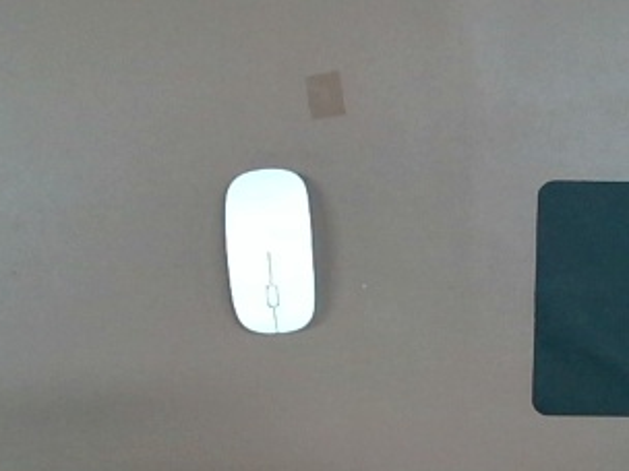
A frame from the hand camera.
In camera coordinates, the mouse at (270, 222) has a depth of 21 inches.
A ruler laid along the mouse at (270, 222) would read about 4 inches.
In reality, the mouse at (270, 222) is 2 inches wide.
